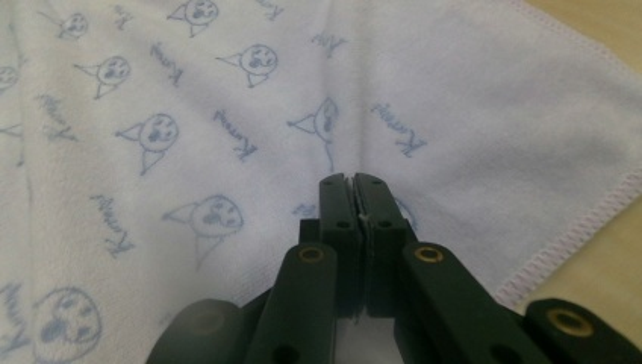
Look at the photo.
**Say the depth of the spot at (361,273). Answer in m.**
0.082 metres.

**For this image, is the spot at (285,285) less than 0.03 metres away from the camera?**
No.

**How far off is the spot at (285,285) from the spot at (320,140), in m?**
0.078 metres.

**Which object has the greater depth, the spot at (62,155) or the spot at (24,37)?**
The spot at (24,37).

**Between the spot at (320,140) and the spot at (267,323), which is nearer the lens?**
The spot at (267,323).

**Where along the depth axis is the spot at (97,109), counting from the camera, in m?**
0.167 metres.

**Calculate the distance from the spot at (24,37) to the spot at (267,323). Answer in m.**
0.252 metres.

